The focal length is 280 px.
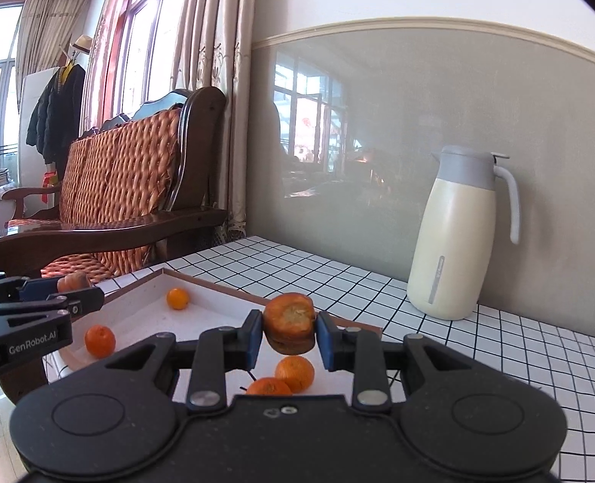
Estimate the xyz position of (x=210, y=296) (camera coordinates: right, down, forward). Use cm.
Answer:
(-12.2, 7.7, 38.2)

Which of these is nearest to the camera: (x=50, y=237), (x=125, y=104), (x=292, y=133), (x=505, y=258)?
(x=50, y=237)

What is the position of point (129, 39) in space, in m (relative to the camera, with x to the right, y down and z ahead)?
(-1.191, -1.477, 1.395)

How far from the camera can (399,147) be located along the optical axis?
0.538 m

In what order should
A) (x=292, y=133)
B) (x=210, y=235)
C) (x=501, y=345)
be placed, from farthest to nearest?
1. (x=210, y=235)
2. (x=292, y=133)
3. (x=501, y=345)

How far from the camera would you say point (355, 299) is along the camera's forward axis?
468 millimetres

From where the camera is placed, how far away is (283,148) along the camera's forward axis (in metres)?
0.702

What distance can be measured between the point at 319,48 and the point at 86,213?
113.7 centimetres

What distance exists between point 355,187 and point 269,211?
258 millimetres

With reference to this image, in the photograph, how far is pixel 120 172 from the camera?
0.832 metres

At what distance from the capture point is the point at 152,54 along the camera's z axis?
46.61 inches

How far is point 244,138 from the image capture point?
72.9cm

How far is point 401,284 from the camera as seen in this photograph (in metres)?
0.532

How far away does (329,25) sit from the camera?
54.8cm

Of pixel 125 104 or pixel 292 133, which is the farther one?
pixel 125 104

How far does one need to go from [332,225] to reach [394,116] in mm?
286

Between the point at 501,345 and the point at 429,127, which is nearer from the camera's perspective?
the point at 501,345

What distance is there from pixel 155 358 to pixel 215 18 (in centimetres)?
94.5

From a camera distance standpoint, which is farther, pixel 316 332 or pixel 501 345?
pixel 501 345

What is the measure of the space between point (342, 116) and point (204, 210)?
41.3cm

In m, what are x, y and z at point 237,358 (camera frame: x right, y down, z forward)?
(-0.020, 0.040, 0.090)

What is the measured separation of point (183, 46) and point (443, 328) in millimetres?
1027

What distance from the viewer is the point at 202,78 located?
2.305 feet
